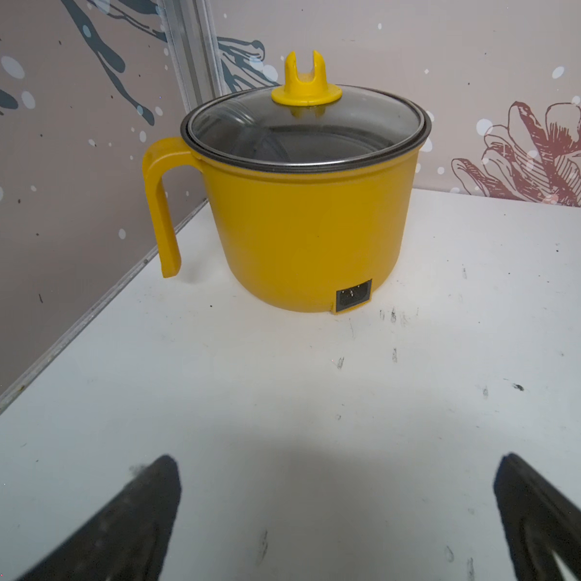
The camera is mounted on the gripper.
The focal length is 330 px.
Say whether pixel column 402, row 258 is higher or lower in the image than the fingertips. higher
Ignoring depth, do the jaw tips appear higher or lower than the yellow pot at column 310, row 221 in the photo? lower
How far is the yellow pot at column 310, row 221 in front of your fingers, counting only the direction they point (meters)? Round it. 0.13 m
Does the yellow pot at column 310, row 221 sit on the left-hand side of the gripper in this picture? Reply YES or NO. YES
